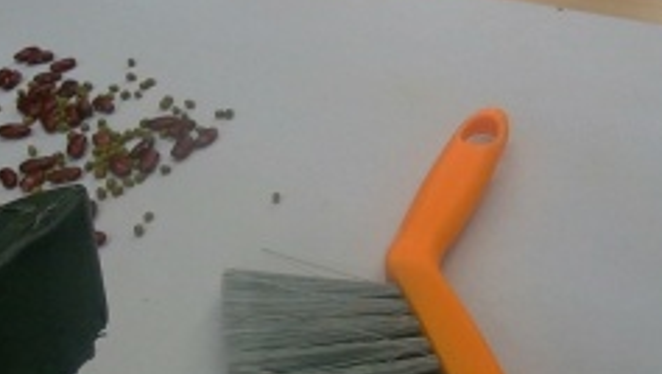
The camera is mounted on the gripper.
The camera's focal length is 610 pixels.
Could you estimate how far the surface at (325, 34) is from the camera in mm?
383
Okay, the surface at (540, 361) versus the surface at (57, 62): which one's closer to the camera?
surface at (540, 361)
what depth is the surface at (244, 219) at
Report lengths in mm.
257
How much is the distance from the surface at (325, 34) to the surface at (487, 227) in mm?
191
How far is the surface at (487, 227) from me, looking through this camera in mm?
243
